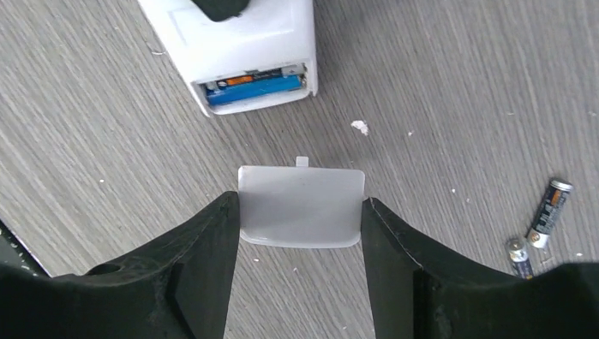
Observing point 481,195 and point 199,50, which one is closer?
point 199,50

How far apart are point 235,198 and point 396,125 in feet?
0.329

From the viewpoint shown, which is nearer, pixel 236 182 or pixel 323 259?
pixel 236 182

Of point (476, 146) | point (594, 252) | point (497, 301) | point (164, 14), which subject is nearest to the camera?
point (497, 301)

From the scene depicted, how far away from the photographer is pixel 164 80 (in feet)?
0.580

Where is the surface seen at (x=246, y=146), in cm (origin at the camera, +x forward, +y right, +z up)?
(19.2, -2.7, 1.2)

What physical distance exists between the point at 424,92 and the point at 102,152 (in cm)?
16.7

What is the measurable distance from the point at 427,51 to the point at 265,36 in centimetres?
9.1

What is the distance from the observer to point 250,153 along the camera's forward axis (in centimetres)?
19.3

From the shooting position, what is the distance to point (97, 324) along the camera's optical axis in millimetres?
52

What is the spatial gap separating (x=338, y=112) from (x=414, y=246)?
0.111 meters

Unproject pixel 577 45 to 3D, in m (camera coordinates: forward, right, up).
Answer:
(0.185, 0.144, 0.064)

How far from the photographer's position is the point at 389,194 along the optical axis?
8.19 inches

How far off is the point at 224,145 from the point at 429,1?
4.85 inches

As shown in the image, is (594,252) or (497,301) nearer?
(497,301)

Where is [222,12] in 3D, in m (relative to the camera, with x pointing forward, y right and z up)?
(0.112, -0.024, 0.048)

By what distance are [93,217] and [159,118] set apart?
6.7 cm

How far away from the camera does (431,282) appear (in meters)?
0.063

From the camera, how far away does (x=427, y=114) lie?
0.193 m

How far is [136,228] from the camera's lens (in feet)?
0.669

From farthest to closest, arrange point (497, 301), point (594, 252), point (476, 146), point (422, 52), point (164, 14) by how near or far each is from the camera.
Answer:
point (594, 252), point (476, 146), point (422, 52), point (164, 14), point (497, 301)

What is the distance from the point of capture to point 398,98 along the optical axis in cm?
18.8

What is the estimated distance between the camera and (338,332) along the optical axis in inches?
9.48
